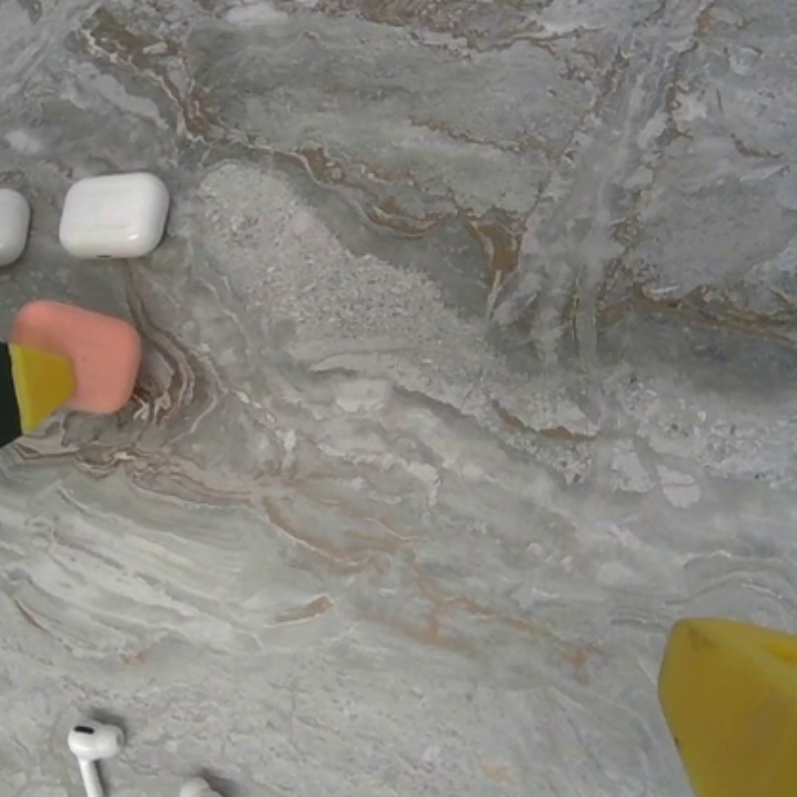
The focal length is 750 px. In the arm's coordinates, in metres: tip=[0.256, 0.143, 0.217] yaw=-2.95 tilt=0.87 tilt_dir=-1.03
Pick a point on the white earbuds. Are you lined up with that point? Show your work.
White earbuds: at (90, 752)
Going straight down, the gripper lands at: (509, 657)
Error right in the image ≈ -0.171 m
Error up in the image ≈ -0.035 m
Image right, in the arm's axes = (cos(yaw), sin(yaw)) = (cos(-2.95), sin(-2.95)) = (-0.982, -0.190)
Image up, in the arm's axes = (-sin(yaw), cos(yaw)) = (0.190, -0.982)
Move = error right × image right + error up × image up = -0.171 × (-0.982, -0.190) + (-0.035) × (0.190, -0.982) = (0.161, 0.067) m
New position = tip + move = (0.256, 0.143) + (0.161, 0.067) = (0.417, 0.210) m
Distance to move = √(0.161² + 0.067²) = 0.174 m
Lined up (within 0.02 m)? 0.174 ≥ 0.02, so no
